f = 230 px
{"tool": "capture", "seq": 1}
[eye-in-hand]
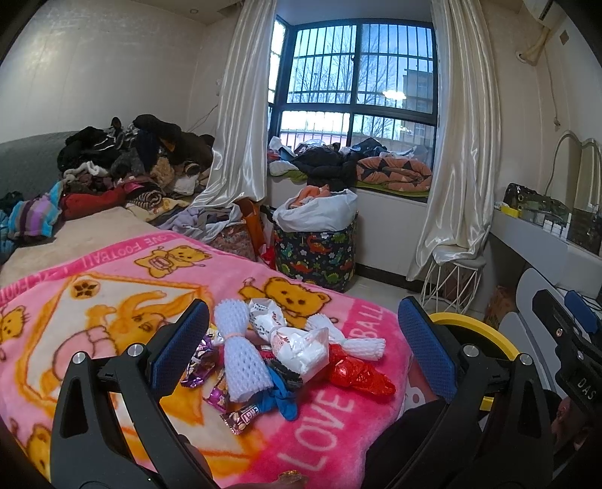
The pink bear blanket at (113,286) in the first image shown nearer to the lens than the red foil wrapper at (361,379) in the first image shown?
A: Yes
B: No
B
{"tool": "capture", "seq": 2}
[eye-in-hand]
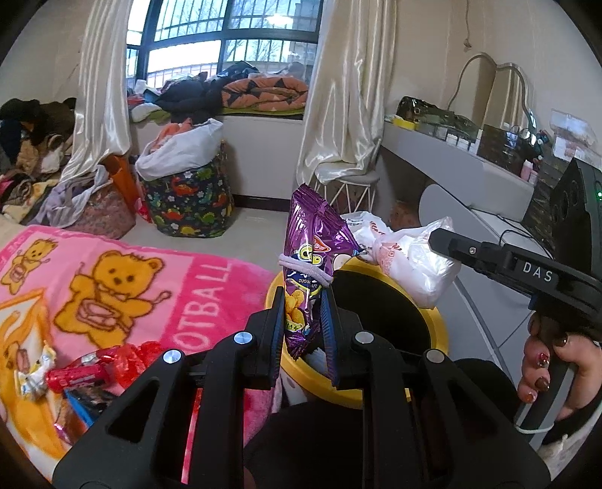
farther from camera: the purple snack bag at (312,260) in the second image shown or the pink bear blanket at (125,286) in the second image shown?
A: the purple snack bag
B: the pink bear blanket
B
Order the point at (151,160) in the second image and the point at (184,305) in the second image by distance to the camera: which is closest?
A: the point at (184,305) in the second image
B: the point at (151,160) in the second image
A
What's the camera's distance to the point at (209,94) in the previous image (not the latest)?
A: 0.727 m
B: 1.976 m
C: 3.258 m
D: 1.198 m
B
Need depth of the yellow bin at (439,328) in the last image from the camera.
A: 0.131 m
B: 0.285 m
B
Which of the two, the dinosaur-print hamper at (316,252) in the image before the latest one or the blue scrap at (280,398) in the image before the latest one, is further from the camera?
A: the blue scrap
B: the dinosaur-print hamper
B
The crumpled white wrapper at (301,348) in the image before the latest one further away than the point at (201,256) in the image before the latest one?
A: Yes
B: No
B
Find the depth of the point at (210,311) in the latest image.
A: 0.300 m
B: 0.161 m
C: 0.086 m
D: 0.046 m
A
